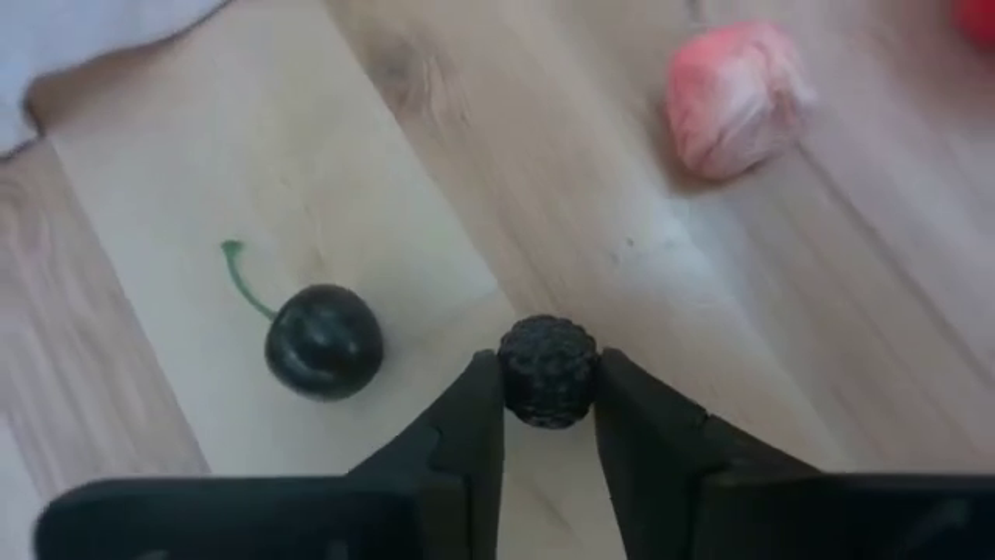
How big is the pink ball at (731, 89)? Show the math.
Actual span ≈ 2.8 cm
Opposite edges: (708, 33), (761, 159)
Span in the image = sqrt((761 - 708)^2 + (159 - 33)^2) = 137 px
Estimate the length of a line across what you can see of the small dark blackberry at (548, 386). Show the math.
Actual span ≈ 2.3 cm
Opposite edges: (548, 316), (548, 427)
Span in the image = 427 - 316 = 111 px
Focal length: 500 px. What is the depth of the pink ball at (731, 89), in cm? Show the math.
Distance = focal length * actual span / span in the image = 500 * 2.8 / 137 = 10.2 cm
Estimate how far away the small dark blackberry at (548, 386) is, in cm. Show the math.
Distance = focal length * actual span / span in the image = 500 * 2.3 / 111 = 10.4 cm
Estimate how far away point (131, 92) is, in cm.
14.0
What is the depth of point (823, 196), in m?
0.113
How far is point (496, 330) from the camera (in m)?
0.120
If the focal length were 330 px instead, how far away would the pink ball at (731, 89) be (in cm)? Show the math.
Distance = focal length * actual span / span in the image = 330 * 2.8 / 137 = 6.7 cm
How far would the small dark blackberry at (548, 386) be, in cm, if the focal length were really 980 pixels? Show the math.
Distance = focal length * actual span / span in the image = 980 * 2.3 / 111 = 20.3 cm
